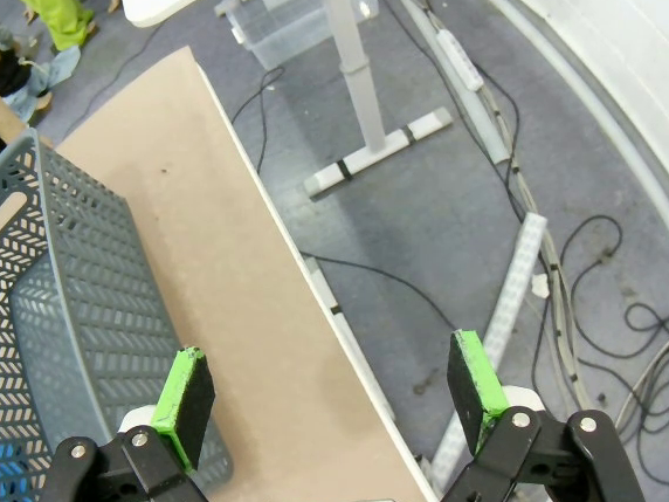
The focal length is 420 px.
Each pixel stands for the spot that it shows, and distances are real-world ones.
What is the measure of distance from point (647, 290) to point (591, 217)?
28.7 cm

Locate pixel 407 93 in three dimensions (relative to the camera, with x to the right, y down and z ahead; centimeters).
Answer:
(24.1, -52.2, 132.5)

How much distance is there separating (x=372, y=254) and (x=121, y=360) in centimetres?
102.5

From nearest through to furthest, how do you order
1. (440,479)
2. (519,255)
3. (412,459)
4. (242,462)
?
(412,459) → (242,462) → (440,479) → (519,255)

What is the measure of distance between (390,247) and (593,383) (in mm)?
721

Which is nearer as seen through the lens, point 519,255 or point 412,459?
point 412,459

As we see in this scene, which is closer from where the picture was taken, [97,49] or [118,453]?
[118,453]

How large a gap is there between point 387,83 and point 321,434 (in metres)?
1.287

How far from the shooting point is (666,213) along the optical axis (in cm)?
104.0

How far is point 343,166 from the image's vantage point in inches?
50.74

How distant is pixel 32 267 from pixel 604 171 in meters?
1.409

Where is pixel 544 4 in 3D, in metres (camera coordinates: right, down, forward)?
(0.709, -0.841, 1.144)

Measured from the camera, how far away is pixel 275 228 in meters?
0.320

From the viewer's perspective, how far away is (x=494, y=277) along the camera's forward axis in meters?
1.134

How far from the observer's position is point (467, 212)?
119.4 centimetres

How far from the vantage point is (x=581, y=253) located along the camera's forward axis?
1.092 metres

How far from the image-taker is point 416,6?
4.575 feet

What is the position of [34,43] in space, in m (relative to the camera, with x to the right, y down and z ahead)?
(-1.815, -1.258, 1.882)

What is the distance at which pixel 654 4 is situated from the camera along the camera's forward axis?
705 millimetres

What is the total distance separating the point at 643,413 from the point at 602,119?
92.3 cm

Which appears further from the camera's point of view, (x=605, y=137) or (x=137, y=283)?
(x=605, y=137)

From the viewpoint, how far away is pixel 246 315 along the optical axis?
310mm

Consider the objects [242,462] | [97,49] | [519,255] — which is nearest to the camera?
[242,462]
